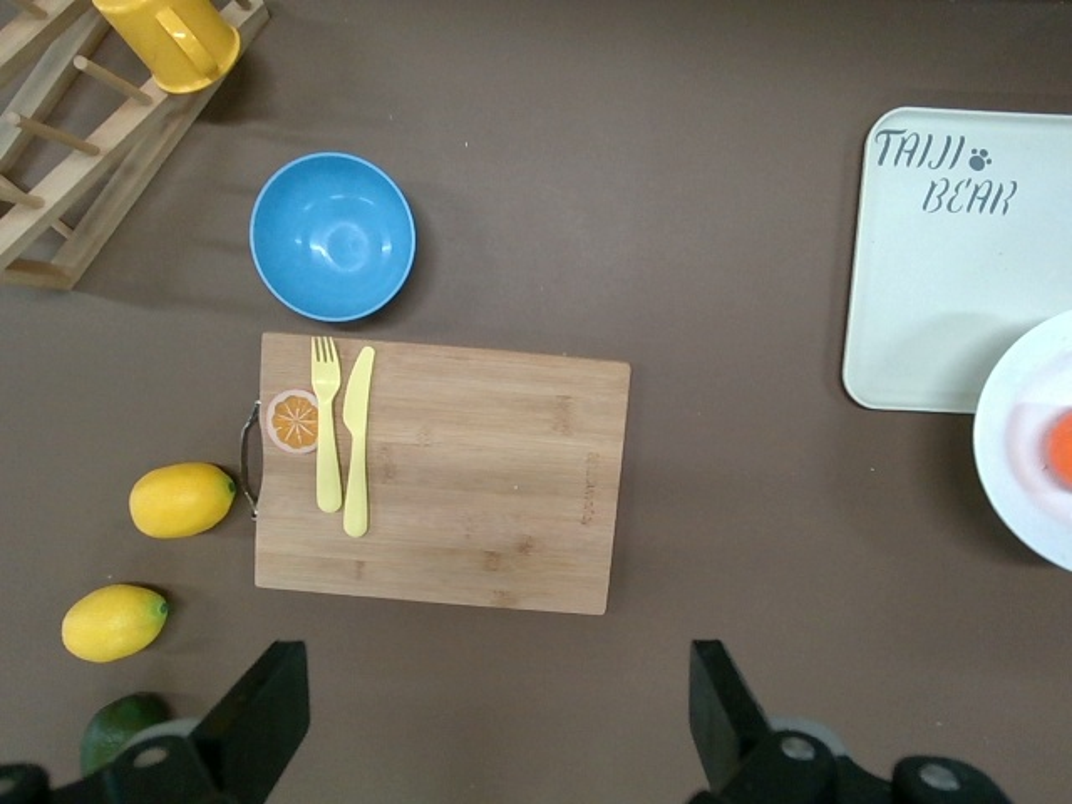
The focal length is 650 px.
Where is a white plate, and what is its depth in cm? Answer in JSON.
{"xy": [962, 226], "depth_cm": 58.2}
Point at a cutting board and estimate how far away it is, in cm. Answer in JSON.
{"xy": [493, 444], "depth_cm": 58.8}
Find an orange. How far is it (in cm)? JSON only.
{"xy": [292, 411], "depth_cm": 58.2}
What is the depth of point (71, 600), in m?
0.616
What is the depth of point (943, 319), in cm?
59.2
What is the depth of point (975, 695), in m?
0.635
